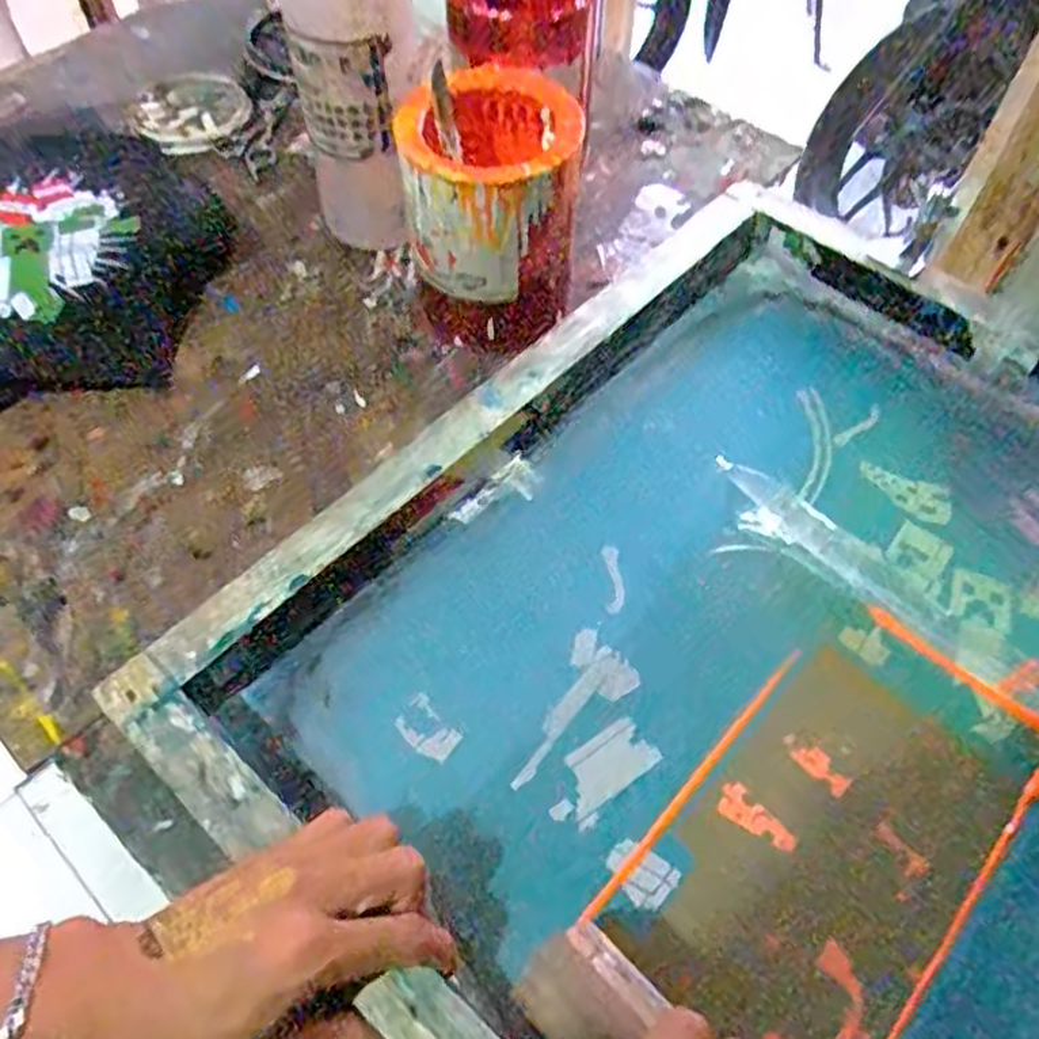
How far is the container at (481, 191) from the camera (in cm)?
52.2
